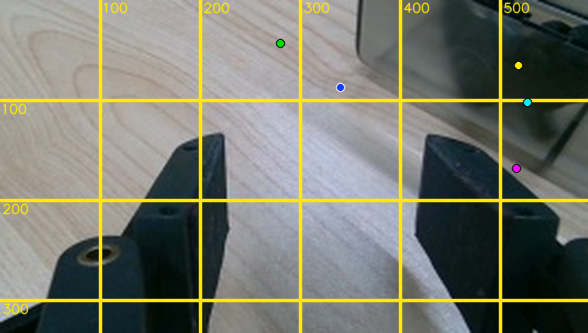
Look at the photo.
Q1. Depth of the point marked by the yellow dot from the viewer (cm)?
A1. Around 11.0 cm

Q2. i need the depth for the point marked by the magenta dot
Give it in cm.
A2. Around 13.3 cm

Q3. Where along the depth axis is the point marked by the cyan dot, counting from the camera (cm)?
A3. Around 11.7 cm

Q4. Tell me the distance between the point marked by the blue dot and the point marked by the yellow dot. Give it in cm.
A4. Around 5.7 cm

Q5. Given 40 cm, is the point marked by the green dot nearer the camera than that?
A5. Yes

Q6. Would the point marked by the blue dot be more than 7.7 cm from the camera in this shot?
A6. Yes

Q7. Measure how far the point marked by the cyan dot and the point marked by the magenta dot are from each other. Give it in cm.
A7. Around 2.3 cm

